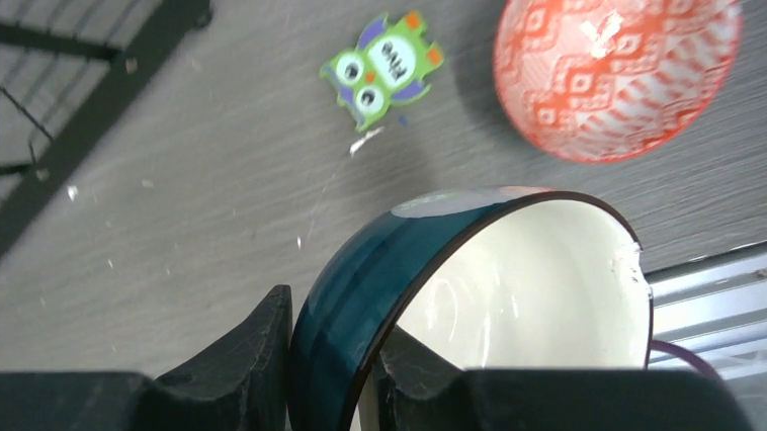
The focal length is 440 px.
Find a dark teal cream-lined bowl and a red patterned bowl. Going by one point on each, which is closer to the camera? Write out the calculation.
Dark teal cream-lined bowl: pixel (476, 305), depth ≈ 17.6 cm
Red patterned bowl: pixel (617, 71), depth ≈ 25.7 cm
Depths: 17.6 < 25.7
Closer: dark teal cream-lined bowl
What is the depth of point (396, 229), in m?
0.121
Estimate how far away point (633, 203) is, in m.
0.293
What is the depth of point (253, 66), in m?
0.298
